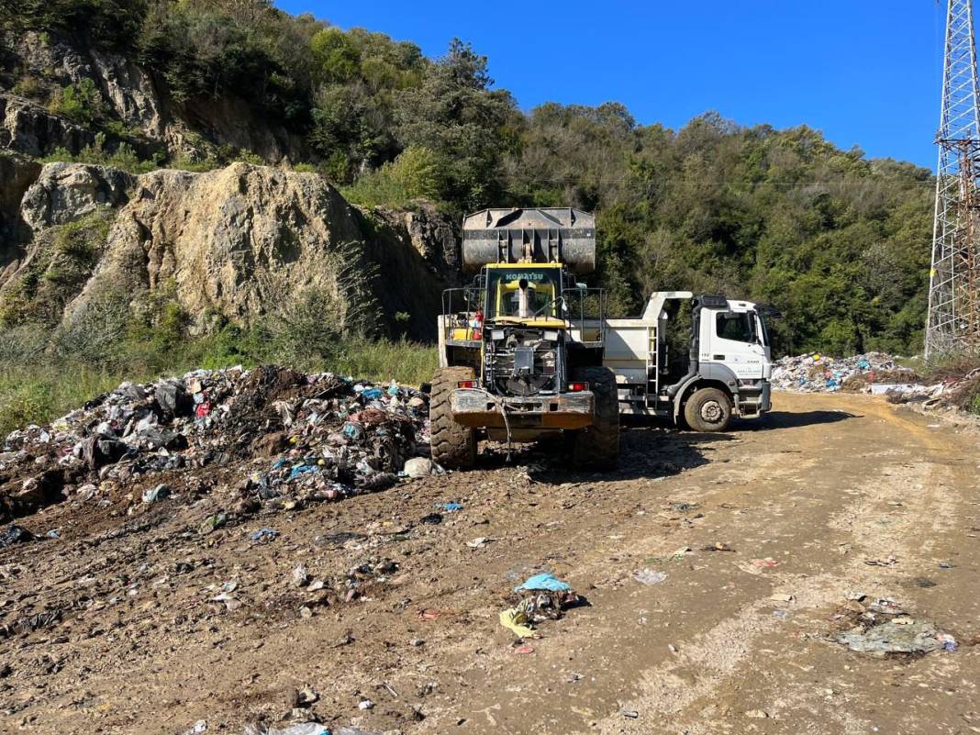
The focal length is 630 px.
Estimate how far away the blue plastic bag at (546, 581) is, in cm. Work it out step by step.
Edges: (515, 587), (571, 589)
Physical size: about 37.8 cm
Apparent size = sqrt((571 - 515)^2 + (589 - 587)^2) = 56 px
Depth = focal length * physical size / apparent size = 630 * 37.8 / 56 = 425.2 cm
